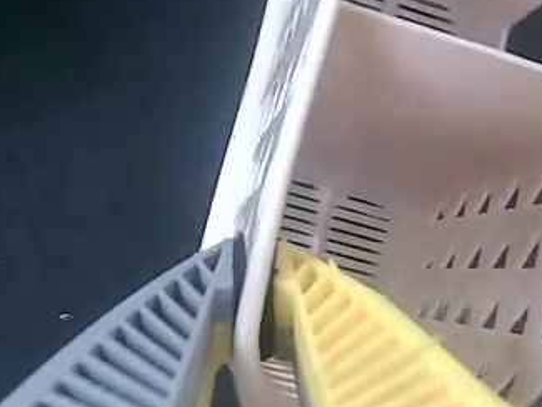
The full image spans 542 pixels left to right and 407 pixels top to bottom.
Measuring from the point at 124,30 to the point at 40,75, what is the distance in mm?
40

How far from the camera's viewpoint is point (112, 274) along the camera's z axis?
303 millimetres

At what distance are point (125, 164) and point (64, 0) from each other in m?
0.083

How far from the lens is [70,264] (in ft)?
1.008

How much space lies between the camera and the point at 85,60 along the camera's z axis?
0.326 m

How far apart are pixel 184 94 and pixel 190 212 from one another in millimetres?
50

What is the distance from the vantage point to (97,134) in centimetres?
31.7

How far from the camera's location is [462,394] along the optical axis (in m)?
0.093

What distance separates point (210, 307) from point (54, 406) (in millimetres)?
29

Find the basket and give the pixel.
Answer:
[524,112]

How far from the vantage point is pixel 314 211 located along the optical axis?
0.280m

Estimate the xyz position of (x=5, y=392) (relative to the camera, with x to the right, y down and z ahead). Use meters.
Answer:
(-0.100, 0.071, 0.302)

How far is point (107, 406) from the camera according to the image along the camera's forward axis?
9.2 centimetres

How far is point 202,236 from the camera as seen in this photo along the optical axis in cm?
29.9

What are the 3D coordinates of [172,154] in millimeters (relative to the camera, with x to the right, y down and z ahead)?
(-40, -20, 308)
